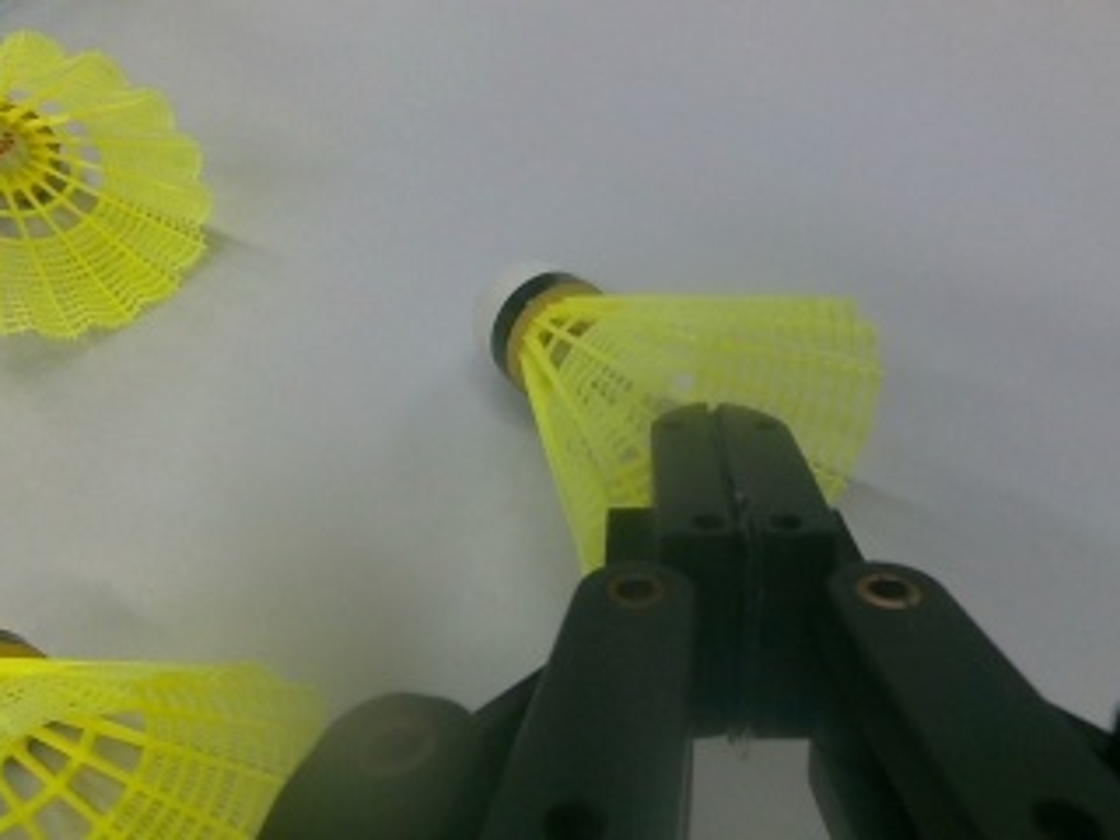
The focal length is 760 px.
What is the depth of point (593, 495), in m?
0.134
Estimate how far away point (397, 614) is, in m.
0.147
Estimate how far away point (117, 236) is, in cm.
19.7
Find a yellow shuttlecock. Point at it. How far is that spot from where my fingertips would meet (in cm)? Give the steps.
Where the fingertips would meet: at (706, 463), depth ≈ 11.2 cm
Yellow shuttlecock: at (57, 197), depth ≈ 20.1 cm
Forward = object depth - fingertip depth = 20.1 - 11.2 = 8.9 cm
Right of the fingertips ≈ -16.5 cm
Down from the fingertips ≈ -6.5 cm
Distance = √(forward² + right² + down²) = √(8.9² + (-16.5)² + (-6.5)²) = 19.8 cm
